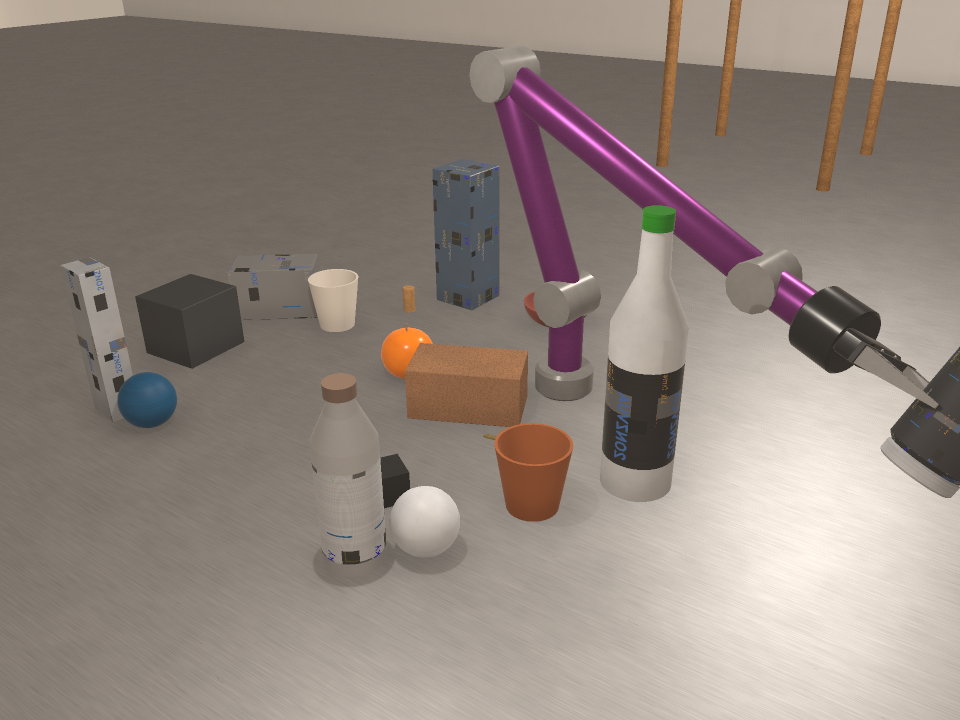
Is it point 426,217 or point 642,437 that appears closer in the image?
point 642,437

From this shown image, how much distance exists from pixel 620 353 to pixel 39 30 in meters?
4.980

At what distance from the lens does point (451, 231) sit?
1301 millimetres

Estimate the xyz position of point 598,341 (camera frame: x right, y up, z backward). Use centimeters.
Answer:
(16.9, 2.6, -123.7)

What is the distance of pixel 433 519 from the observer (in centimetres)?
78.9

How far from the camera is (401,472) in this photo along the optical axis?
0.885 m

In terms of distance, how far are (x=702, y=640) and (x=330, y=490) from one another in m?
0.342

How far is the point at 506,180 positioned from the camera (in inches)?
78.27

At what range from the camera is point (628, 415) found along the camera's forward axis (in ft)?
2.814

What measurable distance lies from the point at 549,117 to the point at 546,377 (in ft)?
1.024

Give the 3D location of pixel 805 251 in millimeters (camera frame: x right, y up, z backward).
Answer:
(585, 195, -1557)

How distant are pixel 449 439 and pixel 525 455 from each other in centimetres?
13.5

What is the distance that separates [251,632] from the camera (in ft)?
2.430

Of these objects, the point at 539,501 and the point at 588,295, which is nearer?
the point at 539,501

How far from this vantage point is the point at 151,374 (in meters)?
1.021

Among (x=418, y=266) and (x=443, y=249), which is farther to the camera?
(x=418, y=266)

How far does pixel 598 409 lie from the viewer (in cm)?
106.8

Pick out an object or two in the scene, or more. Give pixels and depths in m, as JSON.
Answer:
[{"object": "cylinder", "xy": [409, 298], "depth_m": 1.321}, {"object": "box", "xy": [274, 285], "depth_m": 1.290}]
